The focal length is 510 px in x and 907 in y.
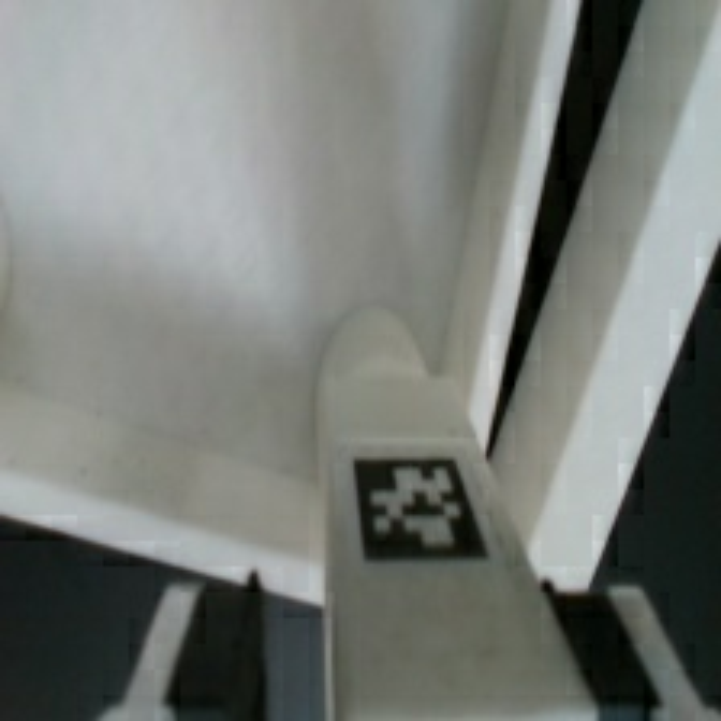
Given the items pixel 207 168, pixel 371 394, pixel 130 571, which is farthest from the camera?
pixel 130 571

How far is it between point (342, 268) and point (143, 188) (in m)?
0.054

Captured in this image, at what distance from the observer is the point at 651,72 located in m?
0.135

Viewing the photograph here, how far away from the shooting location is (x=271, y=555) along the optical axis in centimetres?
13.0

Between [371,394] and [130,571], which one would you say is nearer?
[371,394]

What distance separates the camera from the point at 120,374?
0.470 feet

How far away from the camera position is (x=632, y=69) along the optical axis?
14.2 centimetres

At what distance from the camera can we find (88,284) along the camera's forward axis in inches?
5.42

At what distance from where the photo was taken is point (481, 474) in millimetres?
83

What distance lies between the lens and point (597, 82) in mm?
146

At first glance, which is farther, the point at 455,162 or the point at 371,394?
the point at 455,162

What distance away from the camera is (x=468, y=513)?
0.253 ft

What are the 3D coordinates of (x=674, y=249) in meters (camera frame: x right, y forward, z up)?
(0.077, 0.127, 0.015)

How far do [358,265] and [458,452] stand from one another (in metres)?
0.066

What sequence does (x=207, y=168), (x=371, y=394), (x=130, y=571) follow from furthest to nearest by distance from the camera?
(x=130, y=571), (x=207, y=168), (x=371, y=394)

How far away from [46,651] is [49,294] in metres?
0.067

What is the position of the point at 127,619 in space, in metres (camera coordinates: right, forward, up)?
(-0.075, 0.160, -0.047)

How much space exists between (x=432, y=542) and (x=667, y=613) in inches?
6.22

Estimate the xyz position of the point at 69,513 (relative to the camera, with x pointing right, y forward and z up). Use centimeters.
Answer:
(-7.0, 12.1, -2.1)

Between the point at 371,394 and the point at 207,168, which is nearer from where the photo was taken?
the point at 371,394

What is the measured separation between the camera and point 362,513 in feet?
0.250

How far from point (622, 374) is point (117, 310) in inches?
5.33
